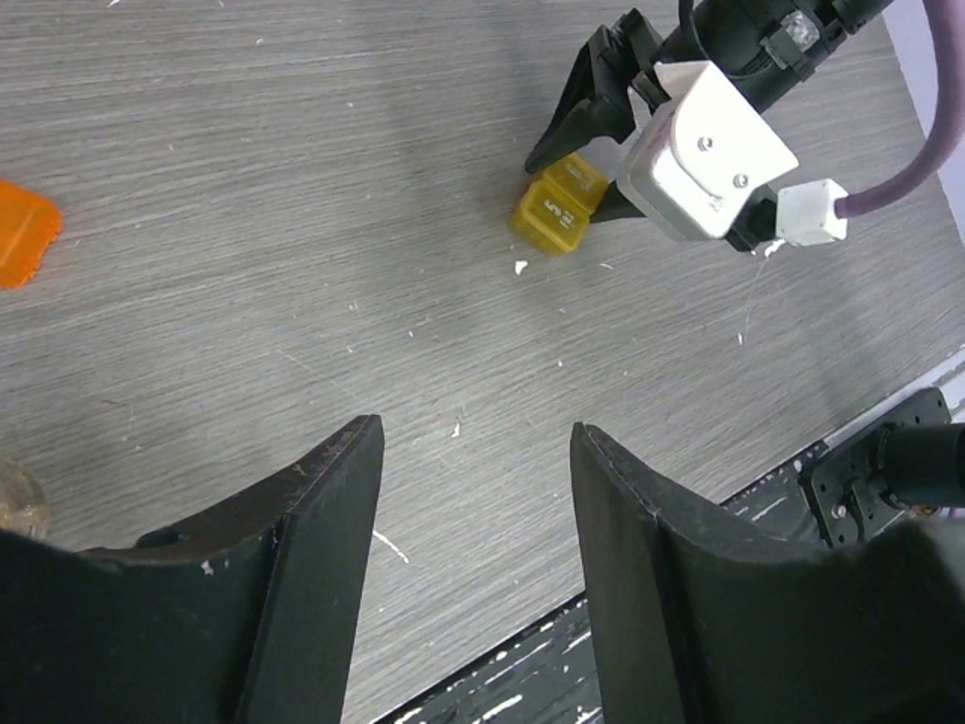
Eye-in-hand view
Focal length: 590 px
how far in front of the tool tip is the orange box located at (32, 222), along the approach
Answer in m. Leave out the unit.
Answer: 0.111
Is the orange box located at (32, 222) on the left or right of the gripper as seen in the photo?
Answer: left
